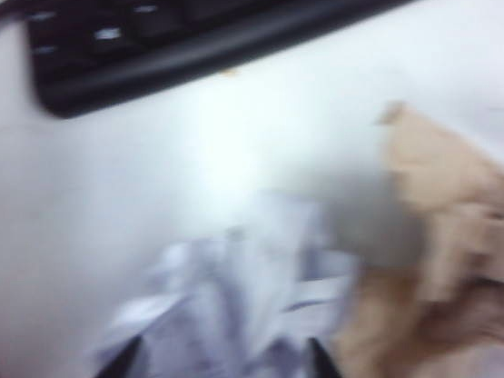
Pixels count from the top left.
What's the distance between the gripper's fingertips and the black keyboard at [193, 11] (centimetres)? Answer in JSON.
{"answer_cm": 13.9}
